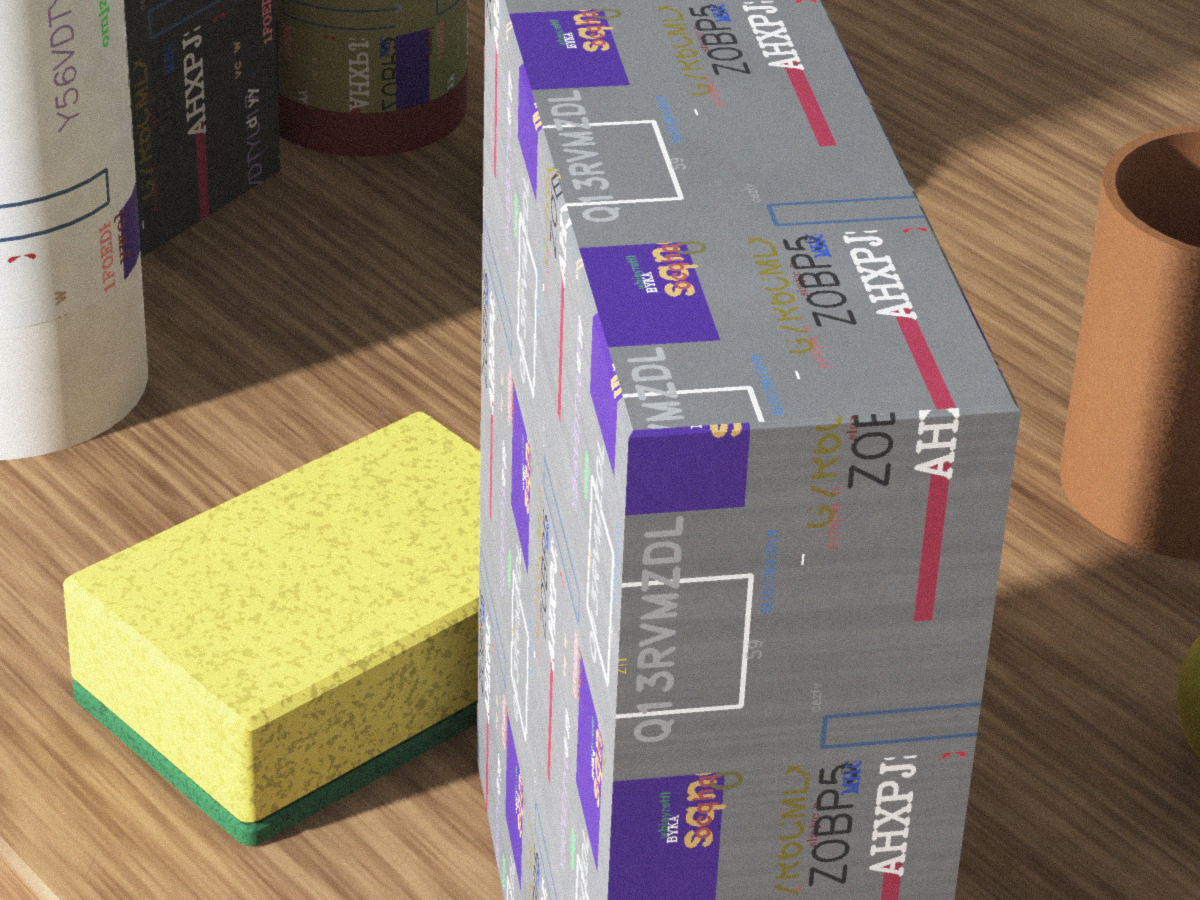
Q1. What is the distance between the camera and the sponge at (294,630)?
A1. Approx. 666mm.

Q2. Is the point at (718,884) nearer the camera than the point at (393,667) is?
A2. Yes.

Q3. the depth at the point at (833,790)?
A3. Approx. 488mm.

